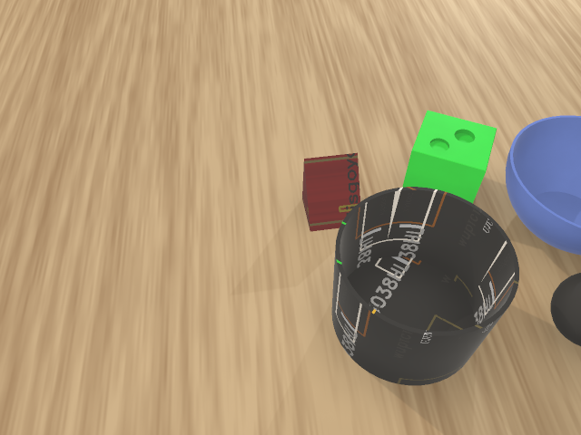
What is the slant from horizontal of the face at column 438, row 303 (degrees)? 0
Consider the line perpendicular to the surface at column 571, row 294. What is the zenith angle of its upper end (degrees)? 53
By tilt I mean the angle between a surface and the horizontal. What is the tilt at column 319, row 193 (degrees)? 52
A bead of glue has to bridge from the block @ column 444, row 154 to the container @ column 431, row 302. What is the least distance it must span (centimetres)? 6.2
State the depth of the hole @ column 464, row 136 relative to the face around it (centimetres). 0.5
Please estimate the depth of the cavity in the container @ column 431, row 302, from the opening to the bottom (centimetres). 8.0
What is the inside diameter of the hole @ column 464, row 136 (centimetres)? 1.8
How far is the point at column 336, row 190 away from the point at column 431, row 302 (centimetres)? 12.4
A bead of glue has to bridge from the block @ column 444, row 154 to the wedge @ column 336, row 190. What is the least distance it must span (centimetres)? 4.4
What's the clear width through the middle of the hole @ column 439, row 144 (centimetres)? 1.7
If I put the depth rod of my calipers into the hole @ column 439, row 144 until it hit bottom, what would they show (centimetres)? 0.3
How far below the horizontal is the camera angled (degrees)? 51
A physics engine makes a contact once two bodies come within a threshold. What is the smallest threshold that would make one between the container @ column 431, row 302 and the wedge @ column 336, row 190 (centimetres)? 3.8
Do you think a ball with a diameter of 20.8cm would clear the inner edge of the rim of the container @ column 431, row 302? No
